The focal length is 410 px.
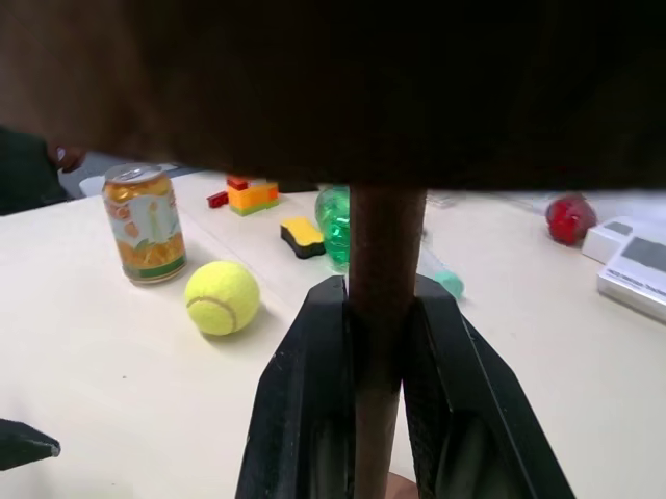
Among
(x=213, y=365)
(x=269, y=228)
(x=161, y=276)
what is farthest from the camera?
(x=269, y=228)

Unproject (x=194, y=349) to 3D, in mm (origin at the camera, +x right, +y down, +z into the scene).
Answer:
(-113, 83, 342)

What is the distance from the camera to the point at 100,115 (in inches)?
2.01

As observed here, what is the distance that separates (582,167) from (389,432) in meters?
0.07

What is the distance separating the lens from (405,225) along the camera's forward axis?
0.07 m

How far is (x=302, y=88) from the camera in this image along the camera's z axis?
4.6cm

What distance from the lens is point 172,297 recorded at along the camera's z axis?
1.317 feet

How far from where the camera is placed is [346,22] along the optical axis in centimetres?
4.2

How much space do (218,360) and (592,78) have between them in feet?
1.09

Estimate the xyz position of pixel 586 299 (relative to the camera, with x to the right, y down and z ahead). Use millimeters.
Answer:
(268, 51, 422)

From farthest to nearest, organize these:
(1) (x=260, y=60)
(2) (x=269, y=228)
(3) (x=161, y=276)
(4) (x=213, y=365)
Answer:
1. (2) (x=269, y=228)
2. (3) (x=161, y=276)
3. (4) (x=213, y=365)
4. (1) (x=260, y=60)

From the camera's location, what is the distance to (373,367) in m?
0.08

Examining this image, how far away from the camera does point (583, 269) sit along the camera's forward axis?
0.47 meters

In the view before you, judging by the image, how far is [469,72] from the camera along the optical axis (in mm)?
44

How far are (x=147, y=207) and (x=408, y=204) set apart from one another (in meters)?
0.36

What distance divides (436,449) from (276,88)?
5.7 centimetres

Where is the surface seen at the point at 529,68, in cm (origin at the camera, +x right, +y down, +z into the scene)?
(2.1, -2.0, 4.3)

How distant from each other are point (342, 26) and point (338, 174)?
0.02m

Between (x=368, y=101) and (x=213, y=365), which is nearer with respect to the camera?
(x=368, y=101)

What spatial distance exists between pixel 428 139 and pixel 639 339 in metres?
0.43

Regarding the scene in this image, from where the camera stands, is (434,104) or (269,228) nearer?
(434,104)

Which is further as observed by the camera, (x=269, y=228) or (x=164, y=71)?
(x=269, y=228)

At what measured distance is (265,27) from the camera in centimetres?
4.3
